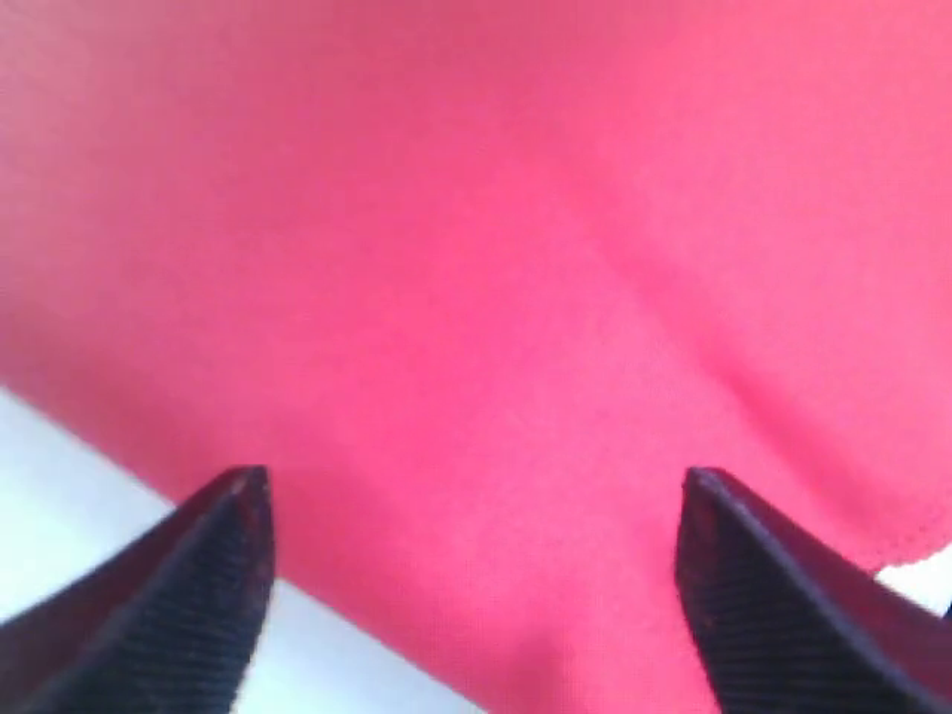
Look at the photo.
### Does the direction the gripper faces take it within 5 centimetres of the red cloth at [491, 268]? (yes/no)
Yes.

### How far forward must the end effector still travel before its fingertips draw even with the red cloth at [491, 268]? Round it. Don't use digits.
Four centimetres.

